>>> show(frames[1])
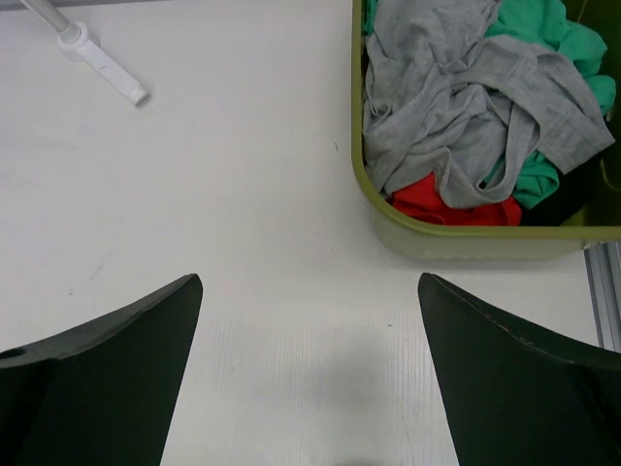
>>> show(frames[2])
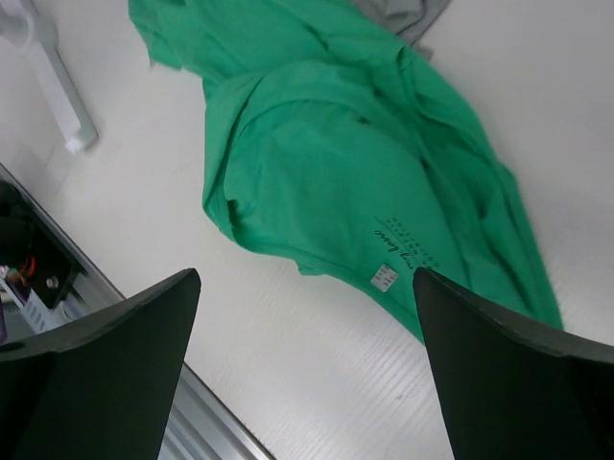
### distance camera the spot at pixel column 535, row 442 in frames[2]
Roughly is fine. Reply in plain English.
Its depth is about 7 centimetres.

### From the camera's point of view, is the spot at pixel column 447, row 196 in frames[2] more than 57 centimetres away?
no

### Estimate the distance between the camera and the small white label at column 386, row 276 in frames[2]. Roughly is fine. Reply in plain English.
Somewhere near 29 centimetres.

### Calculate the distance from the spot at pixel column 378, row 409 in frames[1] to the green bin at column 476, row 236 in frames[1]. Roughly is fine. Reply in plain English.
That's roughly 23 centimetres.

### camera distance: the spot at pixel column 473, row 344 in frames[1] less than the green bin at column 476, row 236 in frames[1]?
yes

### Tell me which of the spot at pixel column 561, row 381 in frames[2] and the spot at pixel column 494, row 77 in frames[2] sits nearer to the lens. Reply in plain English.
I'd say the spot at pixel column 561, row 381 in frames[2].

